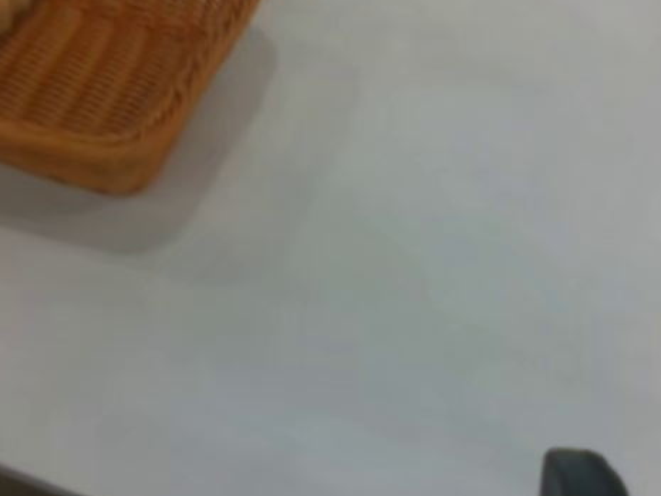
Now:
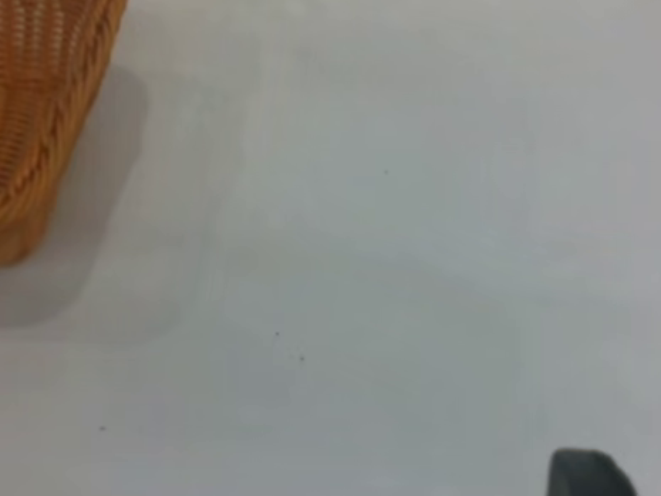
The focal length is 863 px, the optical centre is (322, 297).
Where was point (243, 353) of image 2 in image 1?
[322, 317]
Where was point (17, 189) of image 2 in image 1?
[148, 128]
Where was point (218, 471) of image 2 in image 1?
[280, 421]
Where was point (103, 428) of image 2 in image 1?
[182, 361]
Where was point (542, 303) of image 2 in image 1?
[618, 324]
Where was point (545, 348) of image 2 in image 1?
[612, 368]
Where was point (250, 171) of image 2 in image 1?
[360, 147]
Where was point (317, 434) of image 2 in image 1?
[378, 406]
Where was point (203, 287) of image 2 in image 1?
[296, 249]
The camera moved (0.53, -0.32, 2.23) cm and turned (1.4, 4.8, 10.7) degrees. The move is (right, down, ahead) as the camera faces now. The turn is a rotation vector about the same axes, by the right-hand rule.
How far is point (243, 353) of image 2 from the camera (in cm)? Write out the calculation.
Match in image 1: (322, 317)
Lens distortion: small
Without the rotation = (322, 317) rotated by (-1.4, -4.8, -10.7) degrees = (256, 345)
Parallax in x = 256 - 243 = 13 px
Pixels from centre = 256 - 322 = -66 px
Depth = (focal length * move right - pixels from centre * move ahead) / parallax = (863 * 0.53 - (-66) * 2.23) / 13 = (457.39 - (-147.18)) / 13 = 604.57 / 13 = 46.5 cm
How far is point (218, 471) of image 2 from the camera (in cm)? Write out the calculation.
Match in image 1: (280, 421)
Lens distortion: small
Without the rotation = (280, 421) rotated by (-1.4, -4.8, -10.7) degrees = (233, 456)
Parallax in x = 233 - 218 = 15 px
Pixels from centre = 233 - 322 = -89 px
Depth = (focal length * move right - pixels from centre * move ahead) / parallax = (863 * 0.53 - (-89) * 2.23) / 15 = (457.39 - (-198.47)) / 15 = 655.86 / 15 = 43.7 cm
